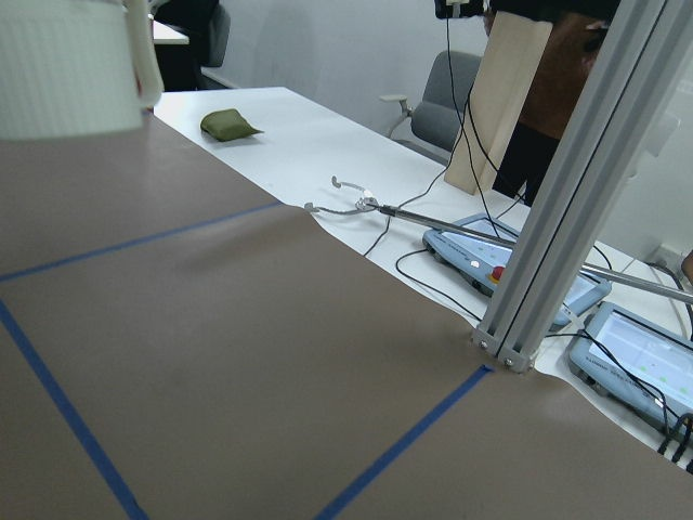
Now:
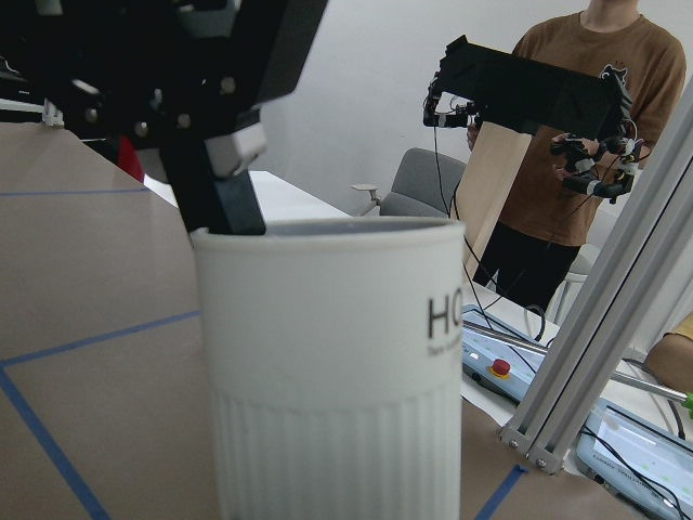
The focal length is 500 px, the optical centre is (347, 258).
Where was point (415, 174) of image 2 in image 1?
[446, 80]
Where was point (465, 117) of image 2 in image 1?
[480, 4]
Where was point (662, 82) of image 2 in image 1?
out of view
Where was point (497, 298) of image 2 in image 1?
[512, 205]
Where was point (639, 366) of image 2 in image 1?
[666, 272]
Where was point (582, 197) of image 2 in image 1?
hidden
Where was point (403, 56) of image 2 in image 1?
out of view
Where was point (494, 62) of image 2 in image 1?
out of view
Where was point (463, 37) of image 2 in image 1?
out of view
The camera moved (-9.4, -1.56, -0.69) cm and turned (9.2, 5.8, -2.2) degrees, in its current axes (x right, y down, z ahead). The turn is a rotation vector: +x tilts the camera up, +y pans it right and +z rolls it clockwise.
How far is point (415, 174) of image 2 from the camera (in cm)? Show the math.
Same point in image 1: (446, 80)
Lens distortion: small
With the camera's turn undone = (446, 80) rotated by (-9.2, -5.8, 2.2) degrees = (396, 171)
Shift in x = 396 − 415 = -19 px
Pixels from centre = 396 − 347 = 49 px
Depth = (focal length × move right − pixels from centre × move ahead) ÷ shift = (500 × (-9.4) − 49 × (-0.69)) ÷ (-19) = (-4700 − (-33.81)) ÷ (-19) = -4666.19 ÷ (-19) = 245.6 cm
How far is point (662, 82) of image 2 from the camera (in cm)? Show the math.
Same point in image 1: out of view, so can't triangulate
Depth ≈ 140.1 cm
